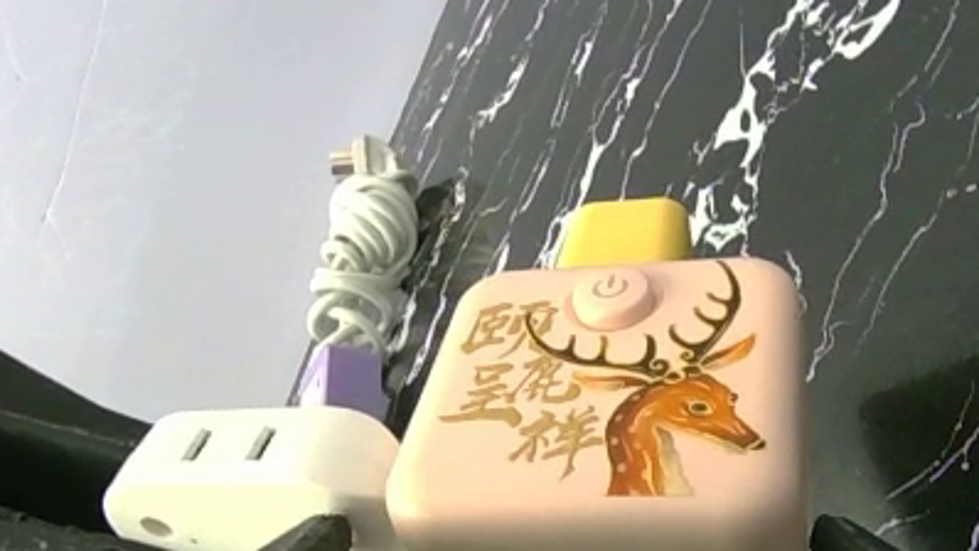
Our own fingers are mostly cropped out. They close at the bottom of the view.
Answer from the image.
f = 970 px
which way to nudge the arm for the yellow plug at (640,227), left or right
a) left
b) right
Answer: b
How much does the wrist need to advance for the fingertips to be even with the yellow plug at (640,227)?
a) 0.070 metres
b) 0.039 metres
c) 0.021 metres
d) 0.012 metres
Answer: a
